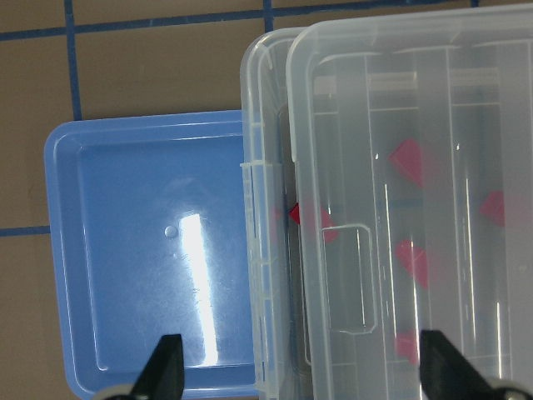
Give me the side offset to the blue tray at pixel 146,207, measured from the fingertips. Use a full sentence.
Answer:
Centering the tool tip on the blue tray at pixel 146,207 calls for a sideways translation of 163 millimetres to the left.
wrist cam: the blue tray at pixel 146,207 above or below the jaws' center line, how far
Use a full sentence.
Answer:
The up/down offset of the blue tray at pixel 146,207 from the tool axis, in the end effector's frame, is 14 millimetres up.
